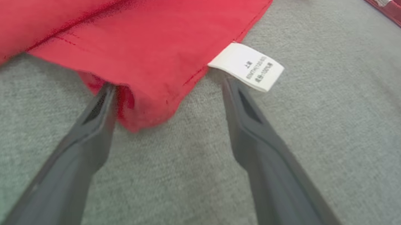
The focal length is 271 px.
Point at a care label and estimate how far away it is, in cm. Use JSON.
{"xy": [246, 66], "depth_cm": 14.3}
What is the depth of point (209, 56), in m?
0.146
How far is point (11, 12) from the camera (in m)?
0.108
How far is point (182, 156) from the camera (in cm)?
10.9
